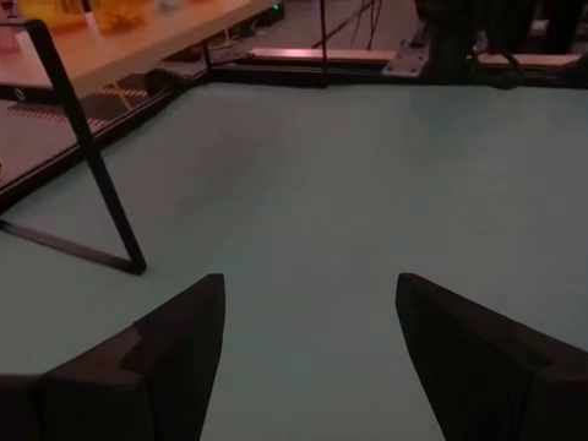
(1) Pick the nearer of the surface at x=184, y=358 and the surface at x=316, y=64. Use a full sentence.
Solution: Comparing the surface at x=184, y=358 and the surface at x=316, y=64, the smaller distance from the camera belongs to the surface at x=184, y=358.
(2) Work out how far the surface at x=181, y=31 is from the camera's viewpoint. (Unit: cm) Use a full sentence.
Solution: The surface at x=181, y=31 is at a depth of 30.0 centimetres.
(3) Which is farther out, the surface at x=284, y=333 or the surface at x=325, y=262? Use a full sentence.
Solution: Seen from the camera, of the surface at x=284, y=333 and the surface at x=325, y=262 the further one is the surface at x=325, y=262.
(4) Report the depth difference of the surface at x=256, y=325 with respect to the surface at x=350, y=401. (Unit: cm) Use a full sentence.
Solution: Depth-wise, the surface at x=256, y=325 exceeds the surface at x=350, y=401 by 4.5 centimetres.
